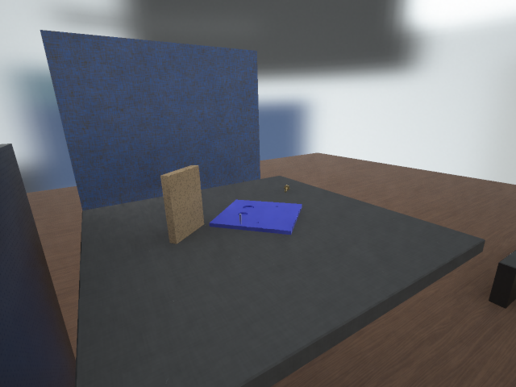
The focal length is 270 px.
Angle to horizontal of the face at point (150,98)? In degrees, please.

90 degrees.

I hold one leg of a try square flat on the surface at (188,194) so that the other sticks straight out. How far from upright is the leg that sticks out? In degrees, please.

90 degrees.

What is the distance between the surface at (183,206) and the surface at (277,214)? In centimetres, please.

23.9 cm.

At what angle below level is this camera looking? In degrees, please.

17 degrees.

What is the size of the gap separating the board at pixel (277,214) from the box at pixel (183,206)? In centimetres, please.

1.8 cm.

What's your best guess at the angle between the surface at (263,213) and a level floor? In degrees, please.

0 degrees.

